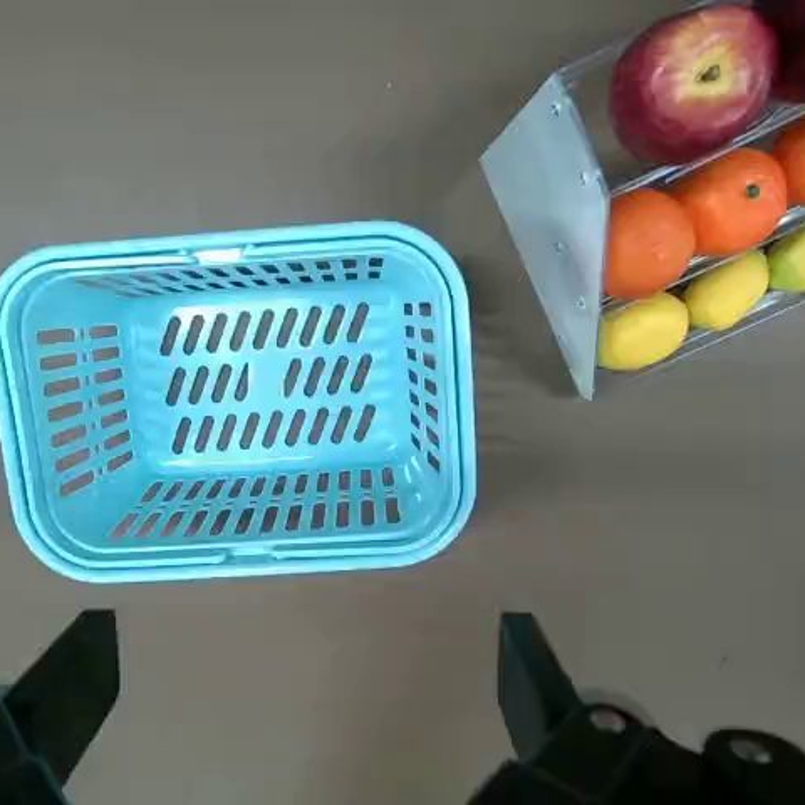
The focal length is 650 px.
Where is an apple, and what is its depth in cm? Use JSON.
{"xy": [691, 83], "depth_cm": 32.5}
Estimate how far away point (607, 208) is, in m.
0.37
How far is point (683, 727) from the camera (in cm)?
66.1
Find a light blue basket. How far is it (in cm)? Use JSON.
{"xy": [237, 403], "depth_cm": 61.5}
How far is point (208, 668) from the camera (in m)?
0.66
